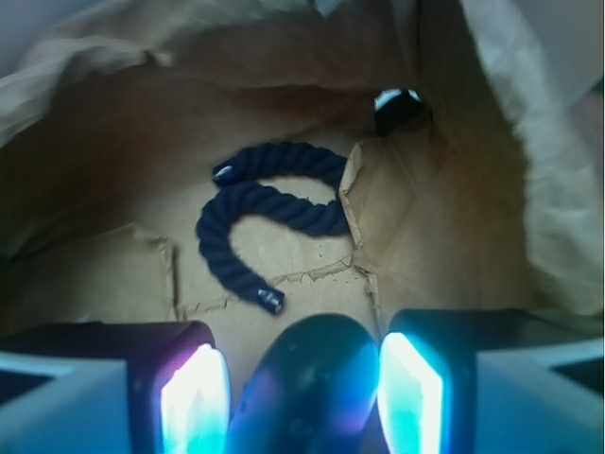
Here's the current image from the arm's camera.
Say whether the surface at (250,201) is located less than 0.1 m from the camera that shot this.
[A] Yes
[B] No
B

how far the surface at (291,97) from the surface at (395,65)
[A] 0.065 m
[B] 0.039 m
A

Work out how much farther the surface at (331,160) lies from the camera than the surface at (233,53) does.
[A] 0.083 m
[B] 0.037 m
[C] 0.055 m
C

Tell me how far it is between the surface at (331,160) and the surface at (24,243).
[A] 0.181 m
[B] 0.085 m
A

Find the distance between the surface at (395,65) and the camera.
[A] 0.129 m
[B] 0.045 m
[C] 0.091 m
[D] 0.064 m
A

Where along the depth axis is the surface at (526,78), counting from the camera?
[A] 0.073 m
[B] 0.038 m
A

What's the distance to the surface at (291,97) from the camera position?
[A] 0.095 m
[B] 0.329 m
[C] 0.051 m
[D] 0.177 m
D

